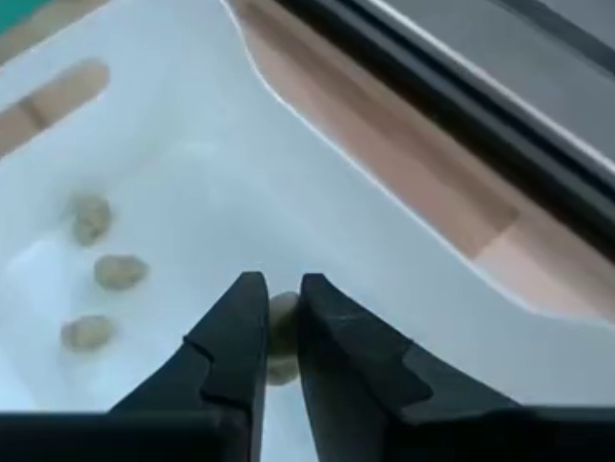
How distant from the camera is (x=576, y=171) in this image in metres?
0.227

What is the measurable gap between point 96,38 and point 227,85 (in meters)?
0.050

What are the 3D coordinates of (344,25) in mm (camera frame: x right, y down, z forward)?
(17, -98, 257)

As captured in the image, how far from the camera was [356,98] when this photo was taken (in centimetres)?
25.5

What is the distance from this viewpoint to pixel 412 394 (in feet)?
0.211

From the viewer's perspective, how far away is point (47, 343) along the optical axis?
7.54 inches

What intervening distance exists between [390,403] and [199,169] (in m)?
0.180

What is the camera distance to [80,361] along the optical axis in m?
0.190

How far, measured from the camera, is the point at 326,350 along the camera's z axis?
0.084m

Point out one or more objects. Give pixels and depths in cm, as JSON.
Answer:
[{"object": "small pale trinket", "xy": [281, 351], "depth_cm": 10.9}]

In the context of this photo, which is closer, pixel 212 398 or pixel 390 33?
pixel 212 398

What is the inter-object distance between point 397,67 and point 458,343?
0.426ft

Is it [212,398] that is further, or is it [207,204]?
[207,204]

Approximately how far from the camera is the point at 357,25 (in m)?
0.255

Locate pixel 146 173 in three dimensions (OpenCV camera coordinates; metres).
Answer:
(-0.069, -0.025, 0.222)

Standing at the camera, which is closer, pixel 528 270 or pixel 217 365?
pixel 217 365

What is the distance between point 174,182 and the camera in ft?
0.736

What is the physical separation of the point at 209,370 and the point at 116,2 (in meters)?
0.143
